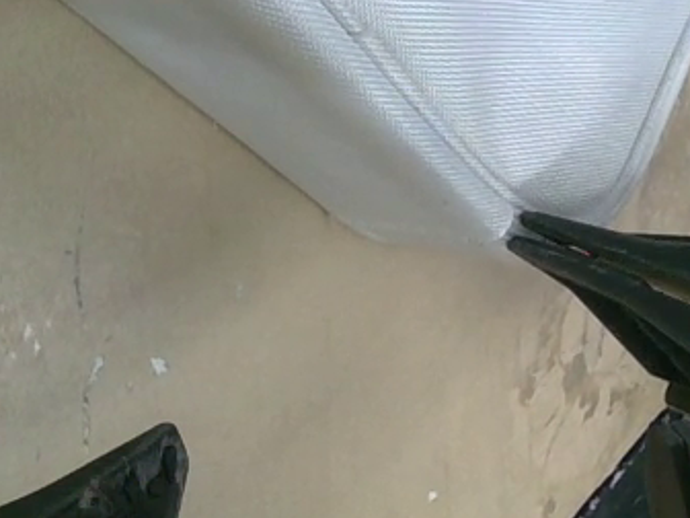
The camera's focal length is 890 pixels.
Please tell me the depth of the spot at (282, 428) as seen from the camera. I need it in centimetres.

I'd say 33.8 cm.

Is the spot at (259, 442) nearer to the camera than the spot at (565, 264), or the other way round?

The spot at (565, 264) sits closer.

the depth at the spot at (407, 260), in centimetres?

Estimated at 37.2 cm.

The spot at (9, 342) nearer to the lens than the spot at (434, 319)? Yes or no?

yes

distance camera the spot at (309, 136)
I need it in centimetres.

About 27.2 cm from the camera.

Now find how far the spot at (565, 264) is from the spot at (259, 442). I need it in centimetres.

It comes to 13.6 cm.

